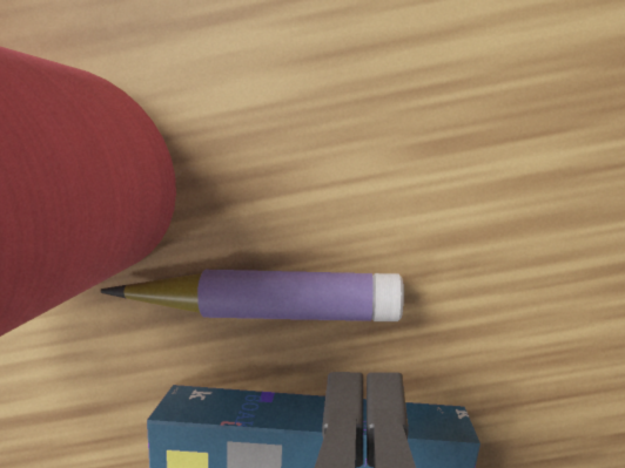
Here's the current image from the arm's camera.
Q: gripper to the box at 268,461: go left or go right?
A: left
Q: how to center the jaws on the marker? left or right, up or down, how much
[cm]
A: left: 2.8 centimeters, up: 1.1 centimeters
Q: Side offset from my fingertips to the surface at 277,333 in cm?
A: left: 3.1 centimeters
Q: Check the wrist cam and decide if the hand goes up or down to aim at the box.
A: down
